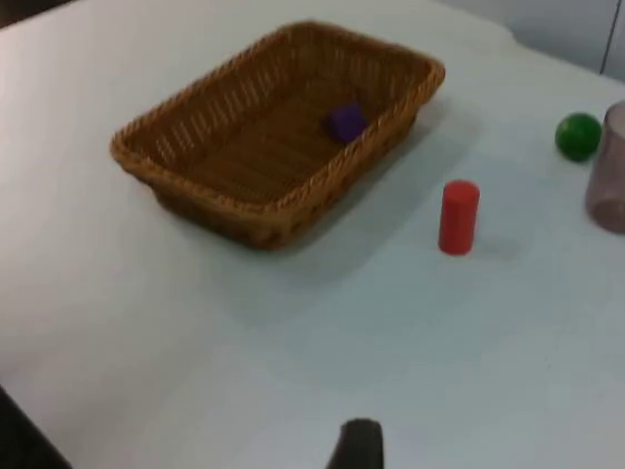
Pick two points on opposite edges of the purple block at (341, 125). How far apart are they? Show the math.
Actual size ≈ 3.8 cm
Endpoints: (329, 132), (363, 115)
Size in pixels = sqrt((363 - 329)^2 + (132 - 115)^2) = 38 px
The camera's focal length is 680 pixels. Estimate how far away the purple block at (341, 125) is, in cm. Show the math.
Distance = focal length * actual size / size in pixels = 680 * 3.8 / 38 = 68.0 cm
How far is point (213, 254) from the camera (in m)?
0.584
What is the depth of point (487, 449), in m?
0.451
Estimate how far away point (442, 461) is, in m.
0.445
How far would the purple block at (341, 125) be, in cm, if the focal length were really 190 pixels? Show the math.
Distance = focal length * actual size / size in pixels = 190 * 3.8 / 38 = 19.0 cm
